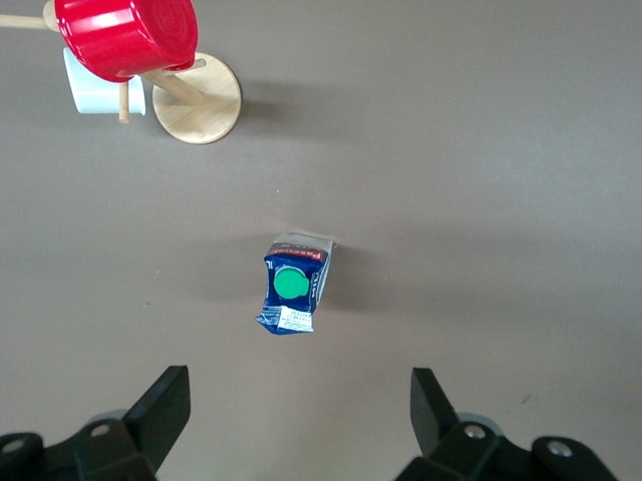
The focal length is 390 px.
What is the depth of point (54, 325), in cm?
62.2
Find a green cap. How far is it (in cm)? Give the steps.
Position in the image: (291, 281)
Edges: (274, 283), (309, 283)
Apparent span = 309 - 274 = 35 px
Real span: about 3.6 cm
Distance from the camera = focal length * real span / apparent span = 390 * 3.6 / 35 = 40.1 cm
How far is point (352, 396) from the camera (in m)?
0.630
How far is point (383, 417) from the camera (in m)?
0.634
